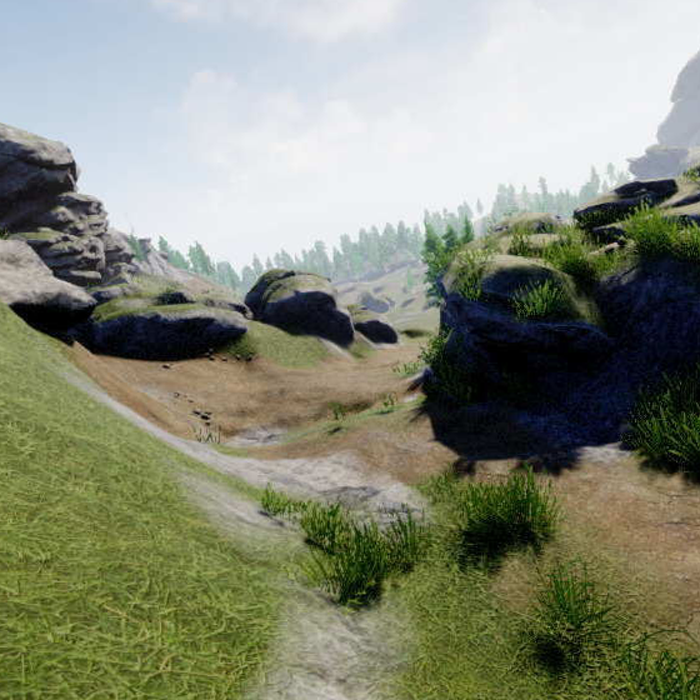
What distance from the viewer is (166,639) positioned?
277cm

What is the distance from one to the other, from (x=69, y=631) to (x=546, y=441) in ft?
23.2

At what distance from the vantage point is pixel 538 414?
8380 millimetres

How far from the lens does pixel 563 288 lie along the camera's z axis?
7674 millimetres

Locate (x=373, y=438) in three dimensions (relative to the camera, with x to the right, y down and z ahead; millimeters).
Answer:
(558, 2034, 9382)

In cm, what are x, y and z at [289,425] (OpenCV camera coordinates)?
(-203, 255, 1387)

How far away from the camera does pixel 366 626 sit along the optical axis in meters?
4.31

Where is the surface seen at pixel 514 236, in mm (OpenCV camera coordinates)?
(5375, -3696, 12653)

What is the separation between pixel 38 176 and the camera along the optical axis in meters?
53.0

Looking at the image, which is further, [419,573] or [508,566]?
[419,573]

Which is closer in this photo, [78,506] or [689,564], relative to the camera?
[78,506]

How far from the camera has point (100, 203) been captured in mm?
65330

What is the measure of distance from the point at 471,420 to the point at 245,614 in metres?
6.58

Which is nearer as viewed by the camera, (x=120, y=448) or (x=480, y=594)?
(x=480, y=594)

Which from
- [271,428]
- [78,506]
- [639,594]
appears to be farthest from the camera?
[271,428]

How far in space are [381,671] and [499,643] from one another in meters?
1.26

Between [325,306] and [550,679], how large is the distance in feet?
75.3

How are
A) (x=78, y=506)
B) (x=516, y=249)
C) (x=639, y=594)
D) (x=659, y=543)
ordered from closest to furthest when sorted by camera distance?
(x=78, y=506) → (x=639, y=594) → (x=659, y=543) → (x=516, y=249)

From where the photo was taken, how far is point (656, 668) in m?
3.40

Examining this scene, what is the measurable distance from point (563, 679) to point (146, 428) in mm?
6774

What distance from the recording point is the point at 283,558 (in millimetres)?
5016

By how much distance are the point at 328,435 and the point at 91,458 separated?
21.0 ft

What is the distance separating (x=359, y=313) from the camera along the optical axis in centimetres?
3020
